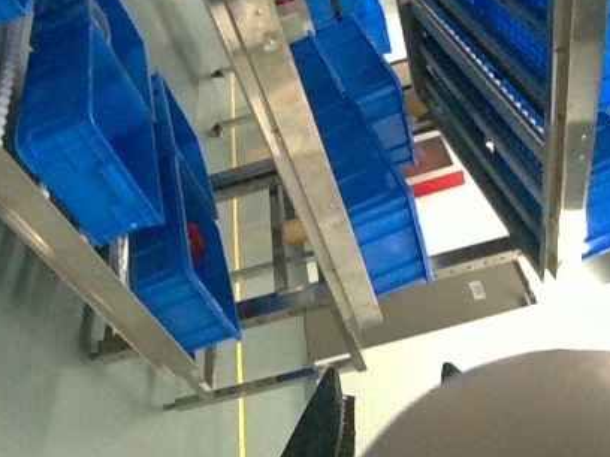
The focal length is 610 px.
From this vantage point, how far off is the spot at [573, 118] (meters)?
1.19 m
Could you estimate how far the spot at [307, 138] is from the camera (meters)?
1.14 m
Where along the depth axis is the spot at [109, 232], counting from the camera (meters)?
1.36 m
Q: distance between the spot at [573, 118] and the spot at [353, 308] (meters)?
0.72 m
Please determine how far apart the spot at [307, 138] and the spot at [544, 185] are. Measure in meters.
0.60 m
